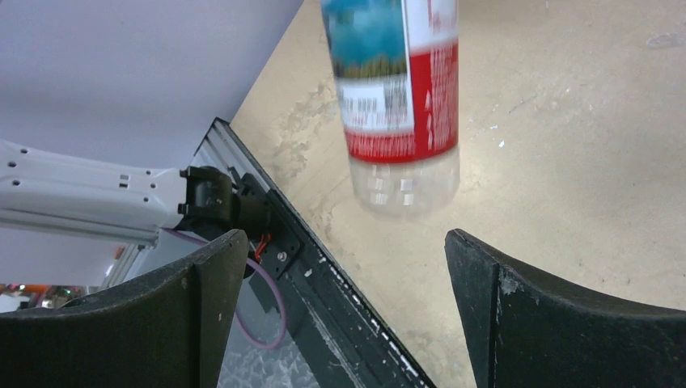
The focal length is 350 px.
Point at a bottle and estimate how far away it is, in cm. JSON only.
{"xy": [391, 36], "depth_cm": 14.3}
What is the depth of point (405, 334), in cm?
37.8
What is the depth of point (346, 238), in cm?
45.7
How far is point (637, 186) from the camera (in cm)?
28.5
